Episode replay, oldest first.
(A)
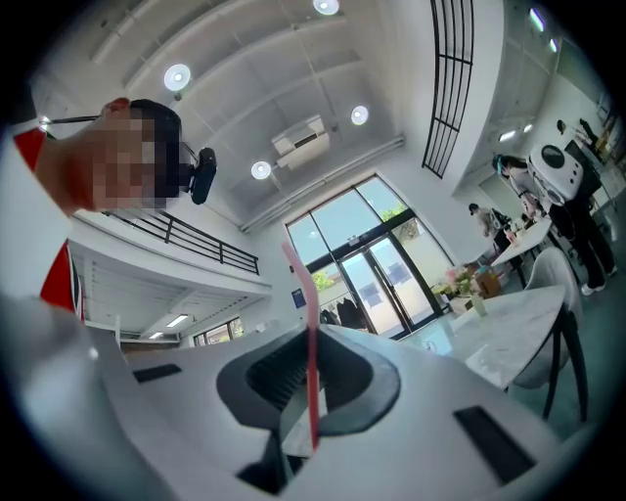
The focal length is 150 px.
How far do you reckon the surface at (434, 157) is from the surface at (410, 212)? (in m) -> 1.83 meters
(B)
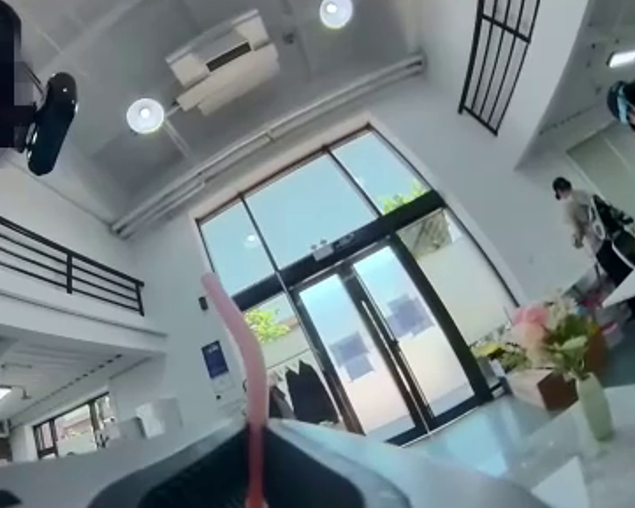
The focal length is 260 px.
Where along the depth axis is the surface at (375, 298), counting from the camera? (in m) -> 3.44 meters
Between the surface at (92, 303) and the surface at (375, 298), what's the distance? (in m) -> 3.51 meters
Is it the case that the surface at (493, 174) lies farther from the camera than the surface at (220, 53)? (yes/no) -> yes
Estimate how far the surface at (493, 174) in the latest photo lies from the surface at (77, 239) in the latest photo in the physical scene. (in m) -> 6.01 meters
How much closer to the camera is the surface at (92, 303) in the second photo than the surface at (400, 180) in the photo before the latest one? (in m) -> 1.42 meters
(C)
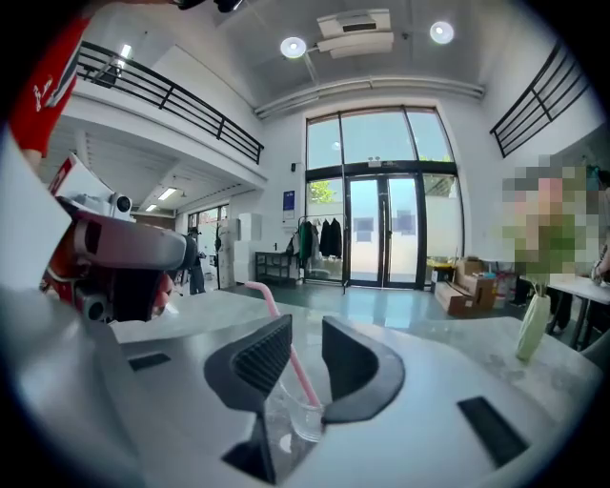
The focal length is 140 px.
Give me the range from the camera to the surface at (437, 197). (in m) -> 2.32 meters
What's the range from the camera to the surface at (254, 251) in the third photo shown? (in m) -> 3.28 meters
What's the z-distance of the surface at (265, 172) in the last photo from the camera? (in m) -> 3.40 meters
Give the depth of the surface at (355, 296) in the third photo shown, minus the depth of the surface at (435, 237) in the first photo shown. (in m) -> -0.69 meters
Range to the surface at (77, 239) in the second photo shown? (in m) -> 2.86 meters
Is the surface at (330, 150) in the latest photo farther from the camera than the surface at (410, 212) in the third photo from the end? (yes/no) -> no
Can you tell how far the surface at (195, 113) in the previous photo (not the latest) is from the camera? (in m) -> 3.99 meters
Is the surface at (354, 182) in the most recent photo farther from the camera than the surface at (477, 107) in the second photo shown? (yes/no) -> no
